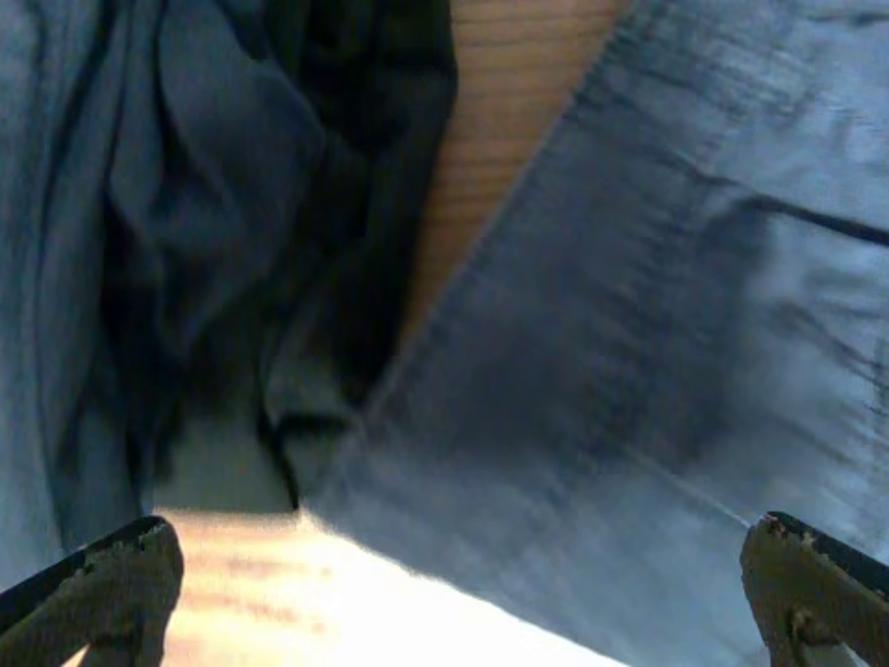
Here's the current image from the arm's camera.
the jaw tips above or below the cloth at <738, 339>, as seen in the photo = Below.
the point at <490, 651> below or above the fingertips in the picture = Below.
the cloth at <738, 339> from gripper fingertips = 0.11 metres.
